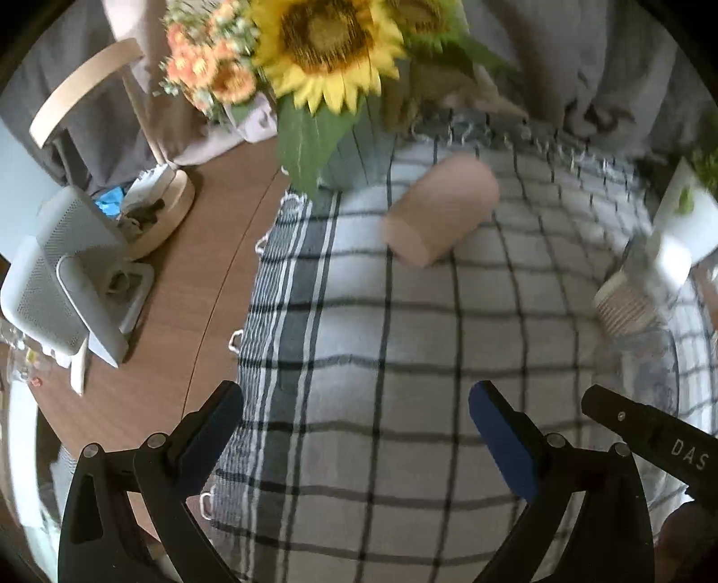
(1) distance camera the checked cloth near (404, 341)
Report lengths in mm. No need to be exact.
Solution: Its depth is about 208 millimetres.
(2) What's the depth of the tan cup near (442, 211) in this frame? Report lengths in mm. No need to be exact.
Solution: The tan cup near (442, 211) sits about 197 millimetres away.
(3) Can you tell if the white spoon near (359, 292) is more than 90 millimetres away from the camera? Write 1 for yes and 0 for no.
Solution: The camera can't see the white spoon from here.
